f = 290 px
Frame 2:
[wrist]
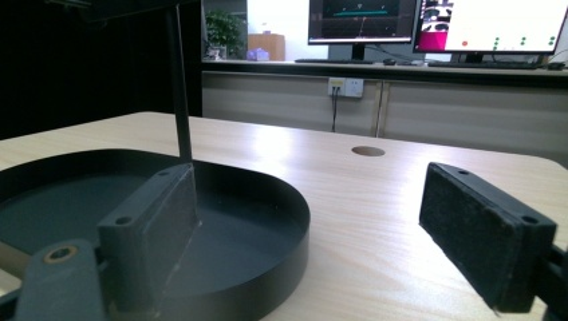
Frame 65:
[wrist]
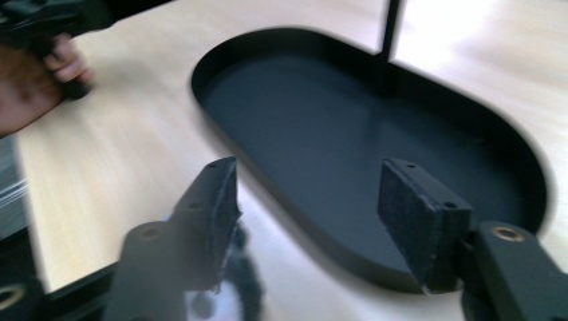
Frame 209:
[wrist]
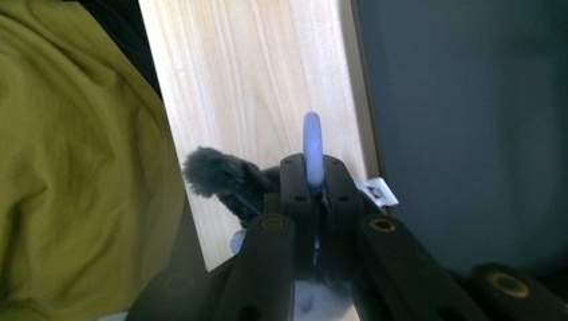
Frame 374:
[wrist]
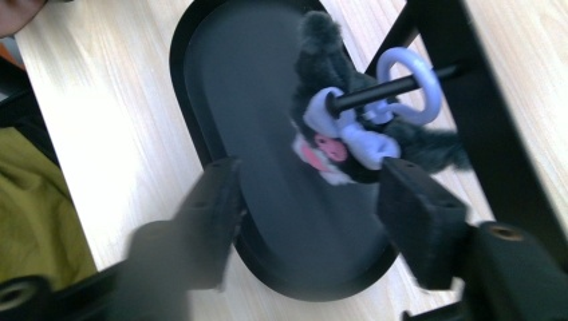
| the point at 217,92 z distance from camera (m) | 0.283 |
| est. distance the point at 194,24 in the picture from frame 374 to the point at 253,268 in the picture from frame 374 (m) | 0.238 |
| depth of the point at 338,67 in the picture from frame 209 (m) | 0.201 |
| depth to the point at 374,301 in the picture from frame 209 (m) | 0.066 |
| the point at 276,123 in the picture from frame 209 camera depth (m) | 0.212 |
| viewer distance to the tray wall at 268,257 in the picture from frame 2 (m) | 0.201 |
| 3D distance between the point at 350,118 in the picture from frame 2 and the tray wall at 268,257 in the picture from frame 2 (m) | 1.340 |
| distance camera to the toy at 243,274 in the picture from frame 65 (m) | 0.174 |
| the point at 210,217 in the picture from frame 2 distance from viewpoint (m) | 0.249 |
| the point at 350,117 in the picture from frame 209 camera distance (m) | 0.205 |
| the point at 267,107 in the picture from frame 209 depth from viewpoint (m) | 0.211 |
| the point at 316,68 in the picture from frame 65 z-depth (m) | 0.308 |
